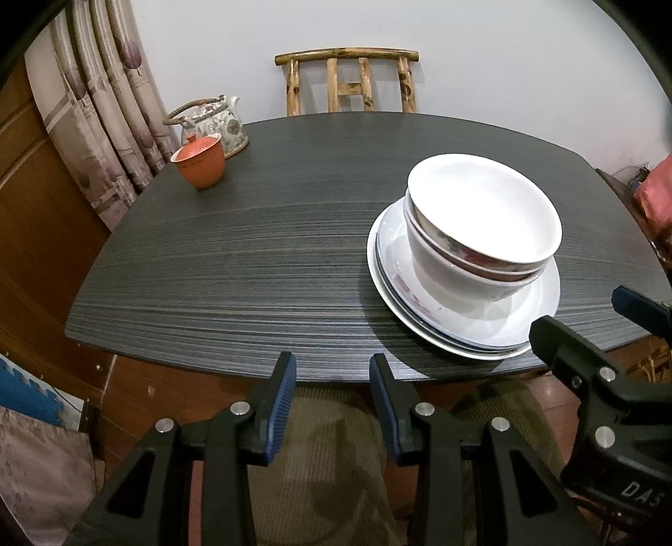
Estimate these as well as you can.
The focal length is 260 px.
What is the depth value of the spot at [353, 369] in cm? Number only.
18.9

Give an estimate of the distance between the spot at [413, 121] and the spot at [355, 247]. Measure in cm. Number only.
41.4

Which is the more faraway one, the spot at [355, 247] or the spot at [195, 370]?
spot at [355, 247]

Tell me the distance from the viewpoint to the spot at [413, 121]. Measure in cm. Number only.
46.1

